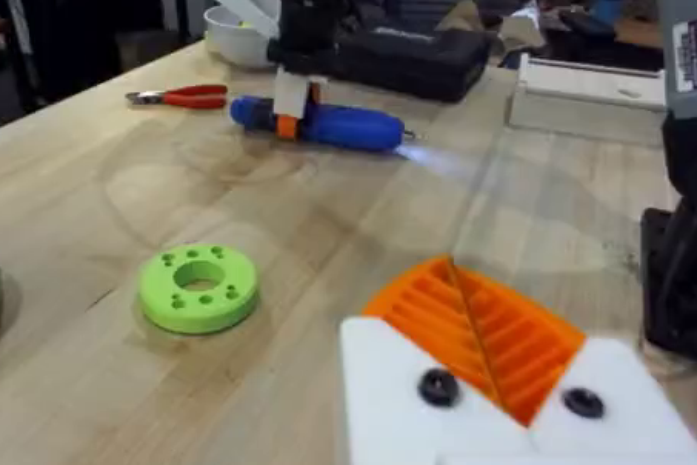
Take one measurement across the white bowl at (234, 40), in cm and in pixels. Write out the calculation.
Real size: about 11.3 cm
Opposite edges: (205, 18), (269, 66)
Size in pixels = sqrt((269 - 205)^2 + (66 - 18)^2) = 80 px
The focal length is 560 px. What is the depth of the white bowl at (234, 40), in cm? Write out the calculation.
Distance = focal length * real size / size in pixels = 560 * 11.3 / 80 = 79.1 cm
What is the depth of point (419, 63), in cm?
76.7
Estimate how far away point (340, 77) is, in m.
0.838
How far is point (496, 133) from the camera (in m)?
0.709
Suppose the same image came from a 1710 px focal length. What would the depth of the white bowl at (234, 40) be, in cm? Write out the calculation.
Distance = focal length * real size / size in pixels = 1710 * 11.3 / 80 = 241.5 cm
